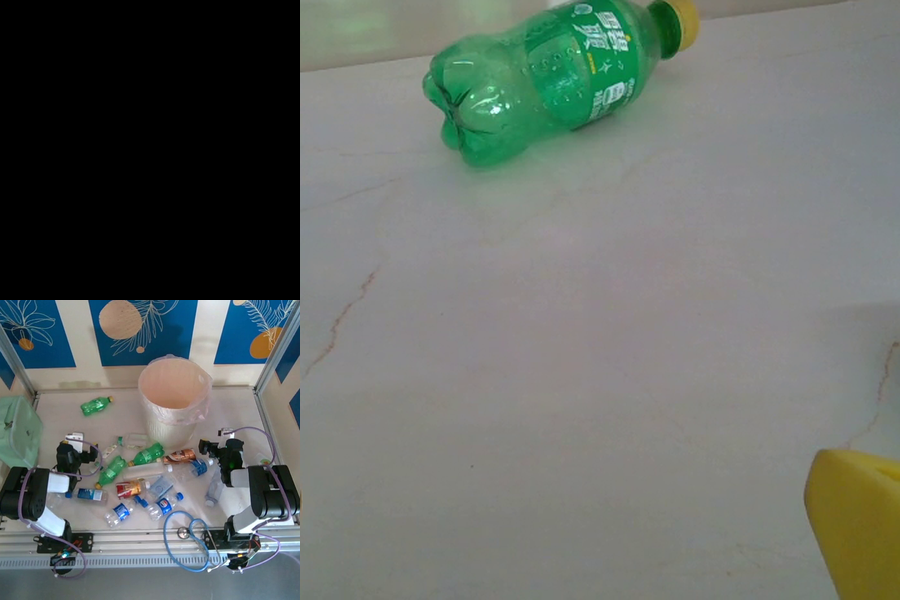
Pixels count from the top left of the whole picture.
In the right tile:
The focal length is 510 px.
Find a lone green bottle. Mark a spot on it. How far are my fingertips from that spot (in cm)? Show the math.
Where the fingertips would meet: at (549, 477), depth ≈ 9.4 cm
Lone green bottle: at (554, 74), depth ≈ 24.7 cm
Ahead = object depth - fingertip depth = 24.7 - 9.4 = 15.3 cm
Right of the fingertips ≈ 0.5 cm
Down from the fingertips ≈ -13.9 cm
Distance = √(ahead² + right² + down²) = √(15.3² + 0.5² + (-13.9)²) = 20.7 cm
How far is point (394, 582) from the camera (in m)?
0.14
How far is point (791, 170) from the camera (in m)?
0.25
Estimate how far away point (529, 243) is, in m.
0.23
